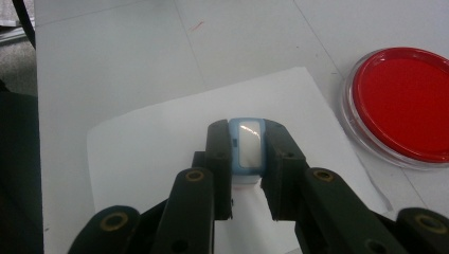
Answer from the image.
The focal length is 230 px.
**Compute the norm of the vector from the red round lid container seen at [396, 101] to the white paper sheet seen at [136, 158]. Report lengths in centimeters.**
15.9 cm

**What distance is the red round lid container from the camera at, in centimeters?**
13.6 cm

